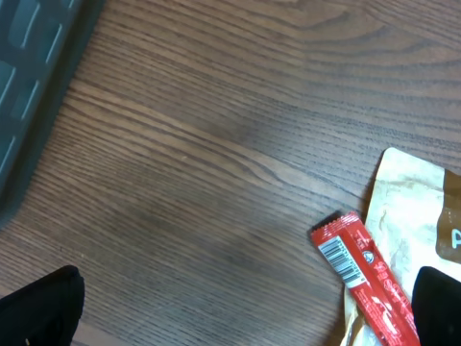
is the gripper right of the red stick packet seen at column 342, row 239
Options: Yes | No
No
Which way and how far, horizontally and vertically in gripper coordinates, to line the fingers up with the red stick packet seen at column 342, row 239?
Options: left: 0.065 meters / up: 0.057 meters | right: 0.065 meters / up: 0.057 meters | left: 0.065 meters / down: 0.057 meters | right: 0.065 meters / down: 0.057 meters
right: 0.065 meters / down: 0.057 meters
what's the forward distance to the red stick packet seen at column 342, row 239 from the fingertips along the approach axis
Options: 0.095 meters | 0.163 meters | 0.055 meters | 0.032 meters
0.095 meters
